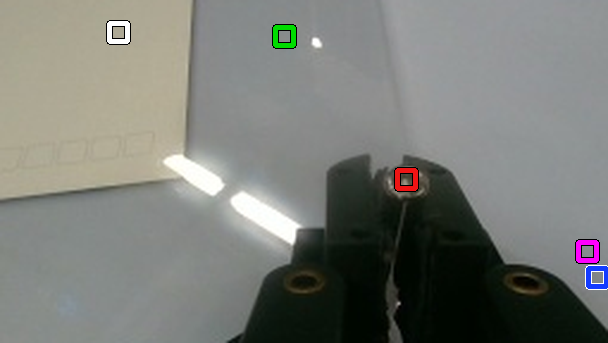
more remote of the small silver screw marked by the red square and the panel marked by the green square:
panel
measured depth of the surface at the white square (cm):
19.9
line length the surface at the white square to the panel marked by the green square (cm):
6.3
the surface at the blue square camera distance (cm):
13.0
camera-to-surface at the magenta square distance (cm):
13.4
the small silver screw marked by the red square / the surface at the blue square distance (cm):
7.3
